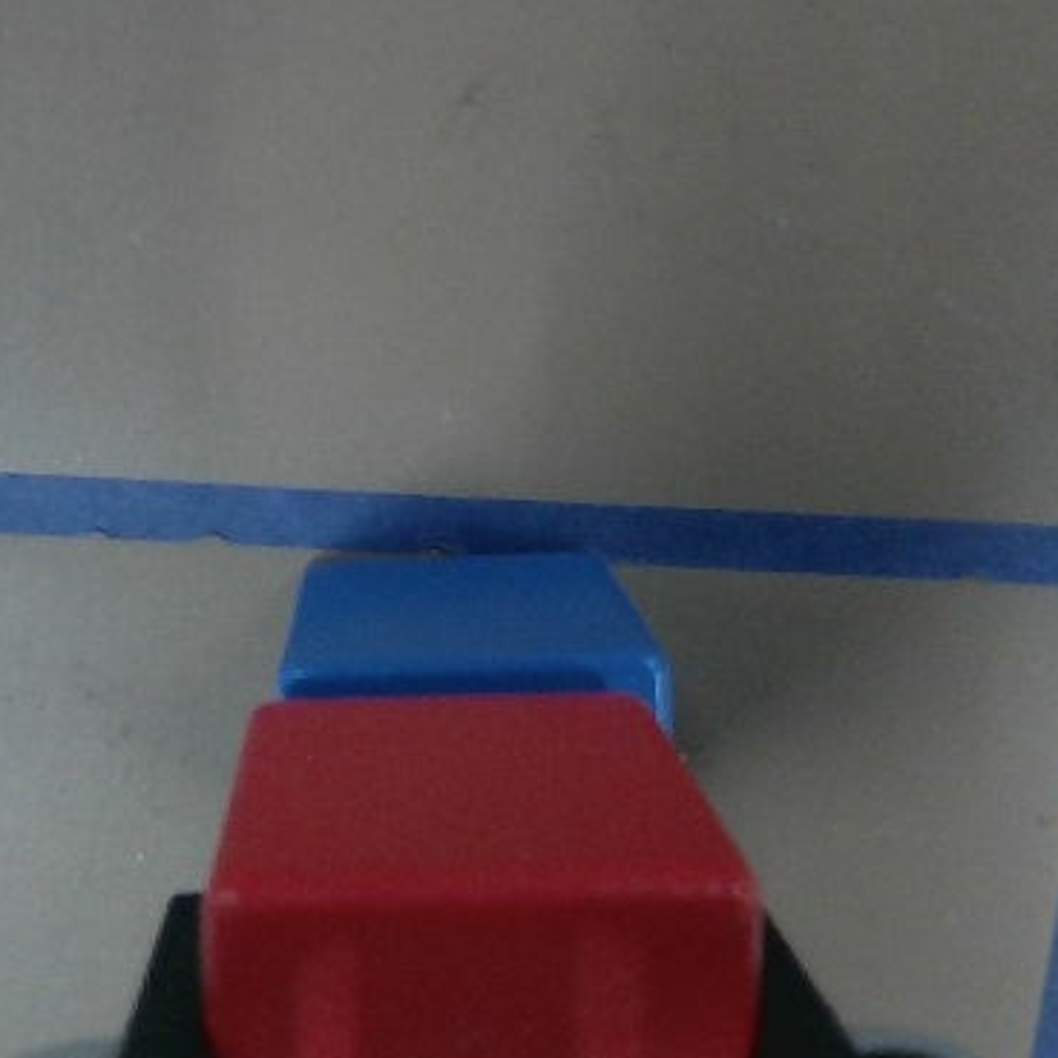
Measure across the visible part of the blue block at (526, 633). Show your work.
True span: about 5.0 cm
Edges: (296, 614), (657, 644)
Span in pixels = sqrt((657 - 296)^2 + (644 - 614)^2) = 362 px
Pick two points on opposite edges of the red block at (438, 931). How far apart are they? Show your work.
True span: about 5.0 cm
Edges: (205, 931), (760, 931)
Span in pixels = 760 - 205 = 555 px
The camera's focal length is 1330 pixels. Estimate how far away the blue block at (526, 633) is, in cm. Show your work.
Depth = focal length * true span / span in pixels = 1330 * 5.0 / 362 = 18.4 cm
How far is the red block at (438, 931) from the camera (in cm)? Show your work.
Depth = focal length * true span / span in pixels = 1330 * 5.0 / 555 = 12.0 cm
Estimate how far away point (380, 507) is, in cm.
21.3
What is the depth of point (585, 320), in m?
0.207
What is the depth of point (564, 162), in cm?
20.2
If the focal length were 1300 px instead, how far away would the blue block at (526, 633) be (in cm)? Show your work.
Depth = focal length * true span / span in pixels = 1300 * 5.0 / 362 = 18.0 cm
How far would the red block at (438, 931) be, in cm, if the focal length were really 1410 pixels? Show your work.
Depth = focal length * true span / span in pixels = 1410 * 5.0 / 555 = 12.7 cm
